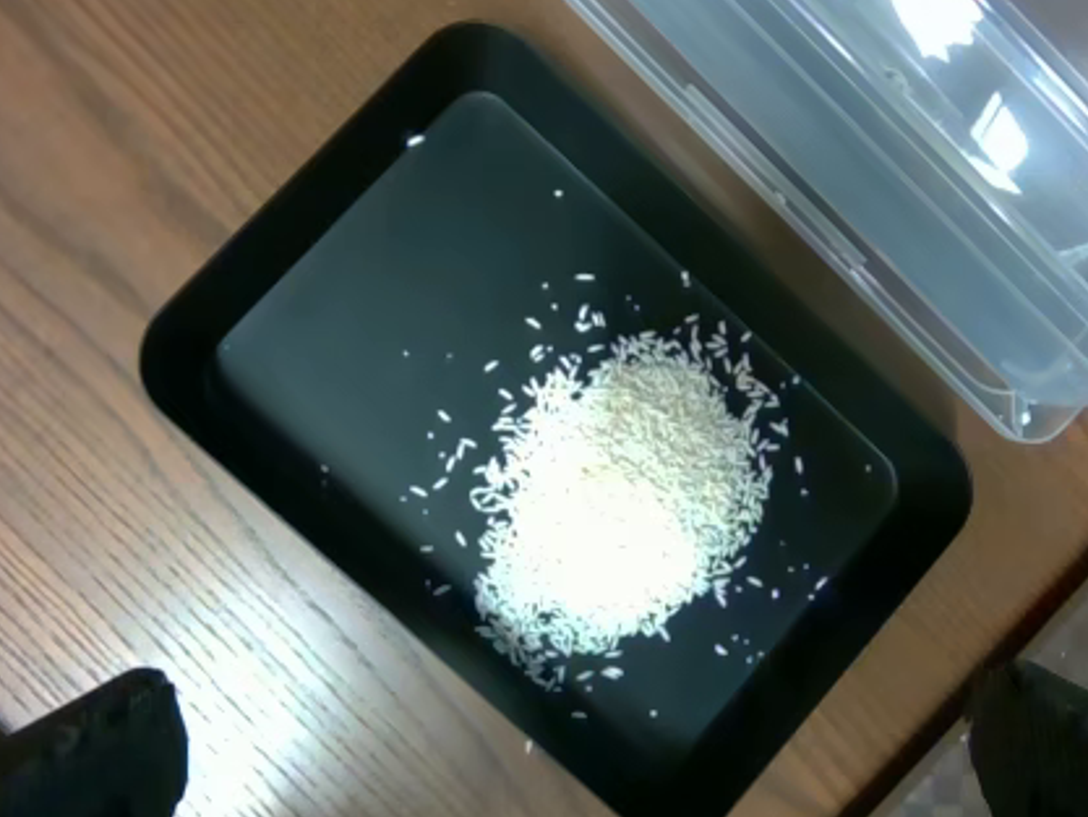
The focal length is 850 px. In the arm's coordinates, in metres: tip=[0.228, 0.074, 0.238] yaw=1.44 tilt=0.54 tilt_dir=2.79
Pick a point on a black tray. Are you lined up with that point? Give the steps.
Black tray: at (476, 197)
Going straight down, the gripper lands at: (488, 535)
Error right in the image ≈ -0.008 m
Error up in the image ≈ 0.138 m
Image right, in the arm's axes = (cos(yaw), sin(yaw)) = (cos(1.44), sin(1.44)) = (0.130, 0.991)
Image up, in the arm's axes = (-sin(yaw), cos(yaw)) = (-0.991, 0.130)
Move = error right · image right + error up · image up = -0.008 · (0.130, 0.991) + 0.138 · (-0.991, 0.130) = (-0.138, 0.010) m
Goal = tip + move = (0.228, 0.074) + (-0.138, 0.010) = (0.090, 0.084) m
Length of the move = √((-0.138)² + 0.010²) = 0.138 m
Lined up (within 0.02 m)? 0.138 ≥ 0.02, so no
